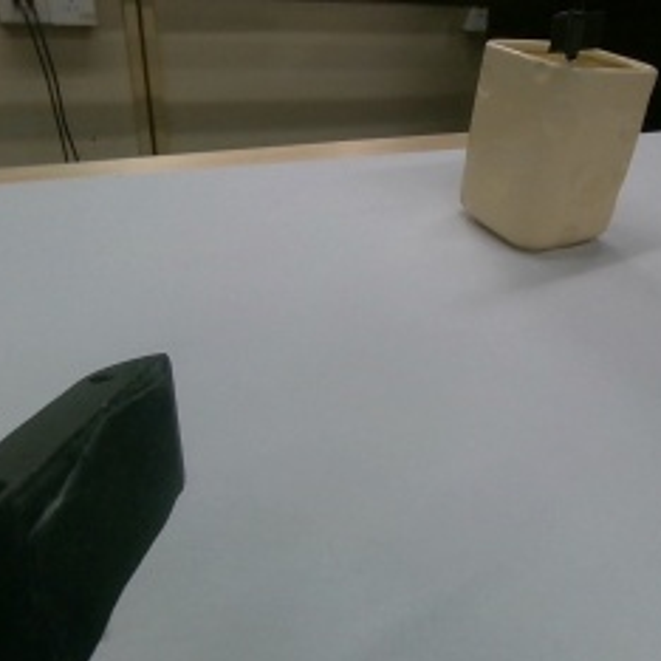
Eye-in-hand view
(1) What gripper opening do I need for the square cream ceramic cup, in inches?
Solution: 3.8 inches
